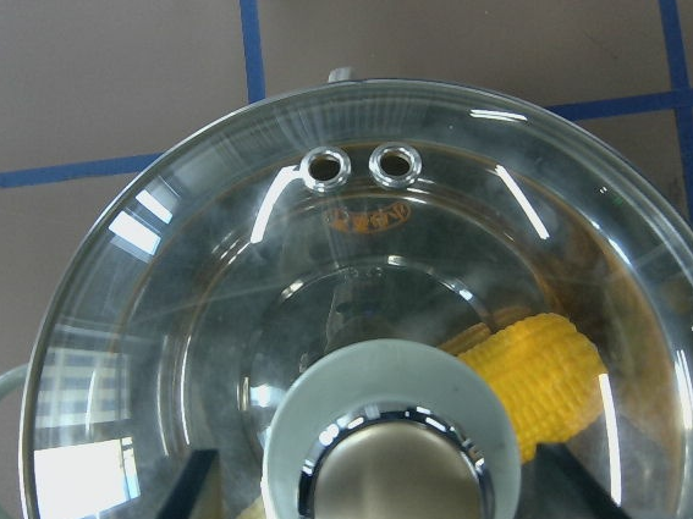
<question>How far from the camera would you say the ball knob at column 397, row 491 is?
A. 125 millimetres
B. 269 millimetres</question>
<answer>A.</answer>
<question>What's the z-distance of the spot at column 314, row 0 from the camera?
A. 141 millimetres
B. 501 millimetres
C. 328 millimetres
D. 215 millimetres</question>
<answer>C.</answer>
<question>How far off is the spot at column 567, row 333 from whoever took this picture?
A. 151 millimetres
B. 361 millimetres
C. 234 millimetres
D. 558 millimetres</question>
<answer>C.</answer>
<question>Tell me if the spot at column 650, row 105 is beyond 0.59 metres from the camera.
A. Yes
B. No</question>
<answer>B.</answer>
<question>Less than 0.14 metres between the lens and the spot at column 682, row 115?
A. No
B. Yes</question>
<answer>A.</answer>
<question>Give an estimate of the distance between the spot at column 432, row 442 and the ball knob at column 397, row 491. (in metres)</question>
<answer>0.013 metres</answer>
